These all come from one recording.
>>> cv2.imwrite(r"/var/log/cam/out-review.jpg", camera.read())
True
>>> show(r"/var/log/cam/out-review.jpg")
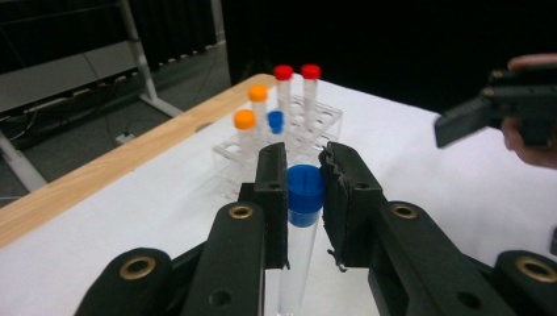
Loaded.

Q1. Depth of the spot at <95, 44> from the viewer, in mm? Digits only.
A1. 1737

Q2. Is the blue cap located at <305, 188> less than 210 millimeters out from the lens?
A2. Yes.

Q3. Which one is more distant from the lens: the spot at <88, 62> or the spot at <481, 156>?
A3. spot at <88, 62>

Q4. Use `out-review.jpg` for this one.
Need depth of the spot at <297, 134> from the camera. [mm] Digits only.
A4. 335

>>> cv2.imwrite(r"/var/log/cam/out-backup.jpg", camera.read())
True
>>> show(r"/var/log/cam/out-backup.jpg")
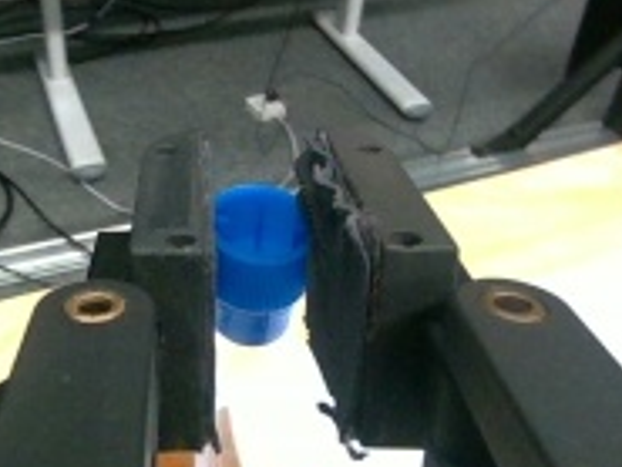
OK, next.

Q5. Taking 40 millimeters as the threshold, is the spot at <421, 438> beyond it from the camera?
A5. Yes.

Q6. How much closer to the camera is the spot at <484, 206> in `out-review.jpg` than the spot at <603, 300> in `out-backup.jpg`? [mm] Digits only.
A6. 64

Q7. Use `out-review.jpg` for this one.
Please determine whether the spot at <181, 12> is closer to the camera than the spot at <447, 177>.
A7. No.

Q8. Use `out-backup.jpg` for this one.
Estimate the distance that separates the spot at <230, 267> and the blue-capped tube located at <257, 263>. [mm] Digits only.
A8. 4

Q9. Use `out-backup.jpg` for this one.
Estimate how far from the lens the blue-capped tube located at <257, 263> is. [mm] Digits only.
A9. 95

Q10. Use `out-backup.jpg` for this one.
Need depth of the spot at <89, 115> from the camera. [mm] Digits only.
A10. 1535

